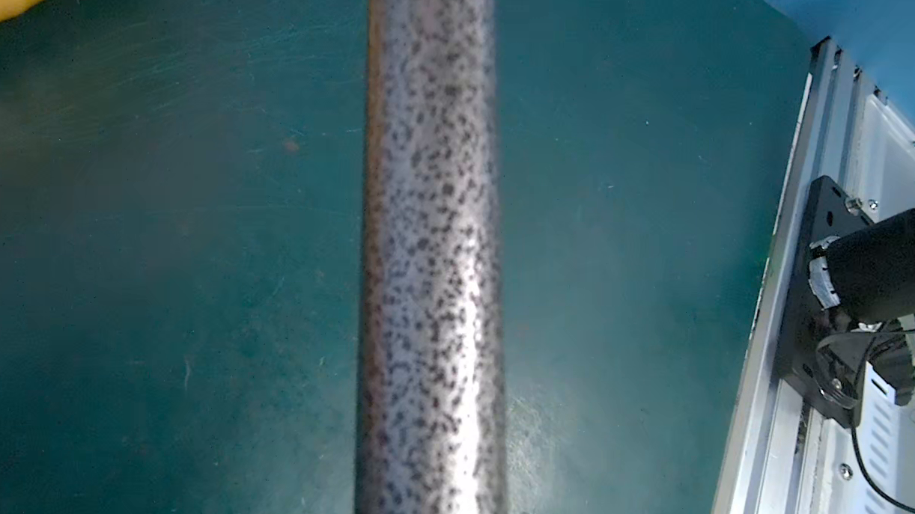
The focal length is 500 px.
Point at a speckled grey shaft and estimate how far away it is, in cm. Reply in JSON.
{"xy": [430, 484], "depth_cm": 6.1}
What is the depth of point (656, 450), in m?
0.27
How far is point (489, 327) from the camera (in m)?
0.07
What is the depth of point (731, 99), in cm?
41.1
